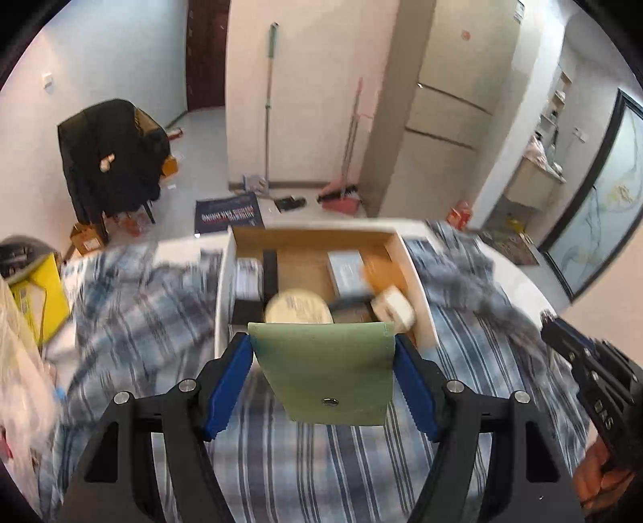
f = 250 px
1. Tell me how far into the scene the green snap pouch seen at <326, 374> sits, measured from the camera. I need it in meters. Roughly is fine. Number only.
0.12
2. Q: distance between the spot at pixel <506, 178> and the open cardboard box seen at <418, 290>? I need it in meters. Roughly is fine. Number only.
1.72
3. How far into the scene is the open cardboard box seen at <418, 290>, counting from the camera? I need it in meters. Roughly is fine. Number only.
0.30
4. The spot at pixel <293, 67> and the round cream tin seen at <299, 310>: which is further from the camera?
spot at pixel <293, 67>
5. Verify: the white block seen at <396, 308> has smaller depth from the camera than the spot at pixel <352, 217>.
Yes
6. Judging from the image, how far is the white block seen at <396, 308> from the spot at pixel <516, 241>? I need it in meters. Roughly is fine. Number only.
2.45
7. How far into the scene is the spot at pixel <516, 241>, counting from the camera? I need it in meters. Roughly is fine. Number only.
1.86
8. Which is nearer to us in this shot, the spot at pixel <125, 351> or the spot at pixel <266, 163>?
spot at pixel <125, 351>
